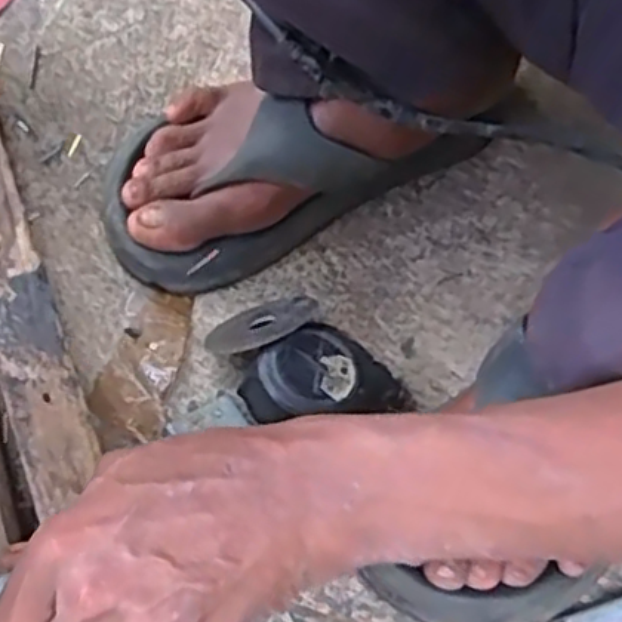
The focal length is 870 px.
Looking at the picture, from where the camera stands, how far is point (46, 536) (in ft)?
0.901

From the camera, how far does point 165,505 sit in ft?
0.918

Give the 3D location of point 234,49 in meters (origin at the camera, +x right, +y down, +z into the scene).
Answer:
(-0.050, -0.161, 0.570)

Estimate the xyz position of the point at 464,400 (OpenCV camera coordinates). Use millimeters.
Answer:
(71, 44, 423)

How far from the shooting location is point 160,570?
0.881ft

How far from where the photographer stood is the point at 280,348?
0.429m

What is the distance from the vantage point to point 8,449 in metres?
0.366

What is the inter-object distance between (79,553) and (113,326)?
0.690 feet

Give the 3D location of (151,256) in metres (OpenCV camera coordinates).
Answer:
(-0.085, -0.028, 0.460)

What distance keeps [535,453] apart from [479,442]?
0.056ft

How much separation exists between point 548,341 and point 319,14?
6.67 inches

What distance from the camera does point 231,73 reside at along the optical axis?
56.4 cm

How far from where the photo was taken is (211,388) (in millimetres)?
458

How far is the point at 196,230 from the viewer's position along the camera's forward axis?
18.16 inches

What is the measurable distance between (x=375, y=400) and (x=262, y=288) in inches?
3.95

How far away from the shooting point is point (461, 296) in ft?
1.667
